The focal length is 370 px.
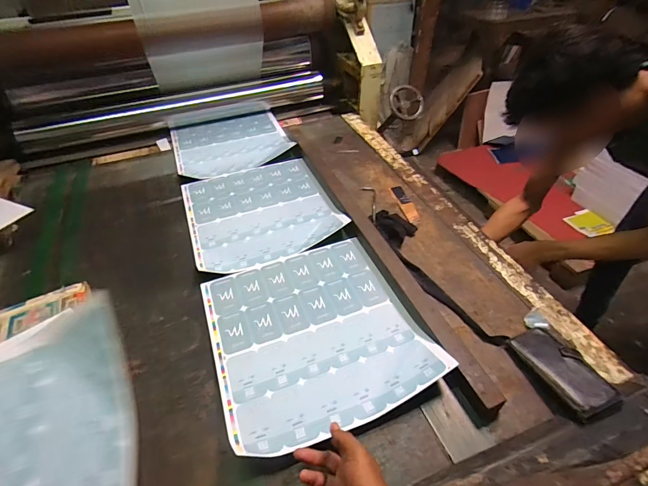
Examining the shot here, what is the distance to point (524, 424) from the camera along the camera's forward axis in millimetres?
555

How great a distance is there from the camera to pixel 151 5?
39.55 inches

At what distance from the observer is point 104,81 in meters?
1.181

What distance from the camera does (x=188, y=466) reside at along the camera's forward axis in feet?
1.725

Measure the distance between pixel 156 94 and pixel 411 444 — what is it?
126.0 cm

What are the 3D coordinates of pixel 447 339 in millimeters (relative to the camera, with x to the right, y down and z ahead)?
(209, 163, 623)

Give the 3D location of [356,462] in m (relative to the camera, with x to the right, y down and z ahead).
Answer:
(0.037, 0.254, 0.427)

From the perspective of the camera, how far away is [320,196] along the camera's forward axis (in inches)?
38.81

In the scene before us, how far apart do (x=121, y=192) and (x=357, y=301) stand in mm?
706

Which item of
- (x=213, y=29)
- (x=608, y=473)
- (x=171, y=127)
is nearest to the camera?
(x=608, y=473)

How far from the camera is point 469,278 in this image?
2.532 feet

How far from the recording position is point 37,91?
1145mm

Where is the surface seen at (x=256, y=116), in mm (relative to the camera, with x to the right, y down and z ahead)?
(-251, -472, 1371)

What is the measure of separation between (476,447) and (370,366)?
0.189m

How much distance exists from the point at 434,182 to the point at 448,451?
2.159 meters

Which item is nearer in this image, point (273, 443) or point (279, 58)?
point (273, 443)

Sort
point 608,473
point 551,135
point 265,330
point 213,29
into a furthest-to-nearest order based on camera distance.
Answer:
point 213,29 → point 551,135 → point 265,330 → point 608,473

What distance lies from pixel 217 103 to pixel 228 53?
0.172 metres

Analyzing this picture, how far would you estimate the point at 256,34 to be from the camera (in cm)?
114.1

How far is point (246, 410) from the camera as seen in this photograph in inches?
22.27

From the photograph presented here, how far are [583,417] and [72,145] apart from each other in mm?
1504

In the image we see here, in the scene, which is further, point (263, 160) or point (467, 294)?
point (263, 160)

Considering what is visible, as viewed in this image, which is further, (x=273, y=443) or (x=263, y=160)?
(x=263, y=160)
